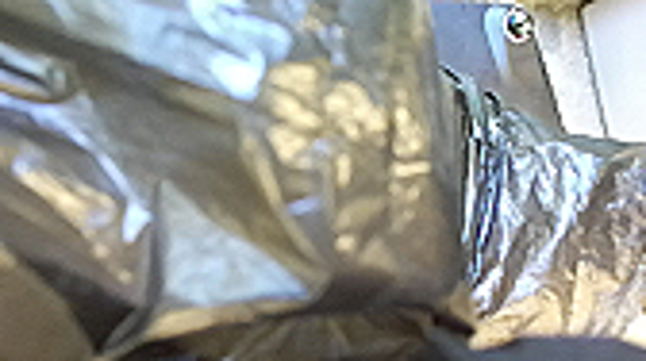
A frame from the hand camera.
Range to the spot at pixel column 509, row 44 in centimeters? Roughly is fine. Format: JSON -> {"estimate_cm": 57}
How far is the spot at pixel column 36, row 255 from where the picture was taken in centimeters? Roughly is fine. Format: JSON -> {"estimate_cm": 8}
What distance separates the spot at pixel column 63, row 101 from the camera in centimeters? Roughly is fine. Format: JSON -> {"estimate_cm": 9}
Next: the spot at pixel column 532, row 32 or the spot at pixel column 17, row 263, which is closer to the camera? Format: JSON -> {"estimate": "spot at pixel column 17, row 263"}
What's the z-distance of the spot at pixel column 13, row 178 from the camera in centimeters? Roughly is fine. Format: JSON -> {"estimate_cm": 8}
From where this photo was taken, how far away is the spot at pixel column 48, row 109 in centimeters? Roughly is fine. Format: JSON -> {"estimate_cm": 9}
